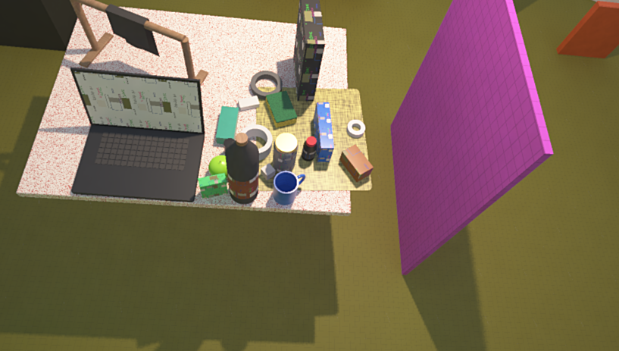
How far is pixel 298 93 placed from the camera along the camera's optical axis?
1490 millimetres

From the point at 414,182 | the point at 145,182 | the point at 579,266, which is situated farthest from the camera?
the point at 579,266

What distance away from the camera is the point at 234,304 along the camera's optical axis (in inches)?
71.99

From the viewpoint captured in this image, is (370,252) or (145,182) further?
(370,252)

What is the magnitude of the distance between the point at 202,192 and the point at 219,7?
165.3cm

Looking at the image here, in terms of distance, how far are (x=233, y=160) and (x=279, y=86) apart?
1.612 ft

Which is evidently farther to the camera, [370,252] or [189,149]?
[370,252]

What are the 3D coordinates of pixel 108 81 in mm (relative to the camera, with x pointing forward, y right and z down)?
(1253, -569, -266)

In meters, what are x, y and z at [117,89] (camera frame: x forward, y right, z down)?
(1.276, -0.556, -0.247)

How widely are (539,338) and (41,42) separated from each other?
9.019 feet

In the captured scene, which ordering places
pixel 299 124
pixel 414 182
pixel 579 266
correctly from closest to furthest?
pixel 299 124 < pixel 414 182 < pixel 579 266

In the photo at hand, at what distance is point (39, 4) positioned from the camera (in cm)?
203.3

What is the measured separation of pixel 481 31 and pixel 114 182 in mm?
1198

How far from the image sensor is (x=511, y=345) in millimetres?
1881

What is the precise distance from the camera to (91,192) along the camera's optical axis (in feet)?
4.223

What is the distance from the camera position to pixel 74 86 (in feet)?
4.779

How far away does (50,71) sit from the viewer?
2240 mm

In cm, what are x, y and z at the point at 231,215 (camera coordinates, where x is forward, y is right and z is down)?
(200.1, -35.3, 18.1)

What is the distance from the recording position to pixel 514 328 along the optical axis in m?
1.914

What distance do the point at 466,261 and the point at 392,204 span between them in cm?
42.0

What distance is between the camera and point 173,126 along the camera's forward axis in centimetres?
138.8

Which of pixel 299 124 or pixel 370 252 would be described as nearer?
pixel 299 124

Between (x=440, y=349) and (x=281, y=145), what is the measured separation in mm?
1165
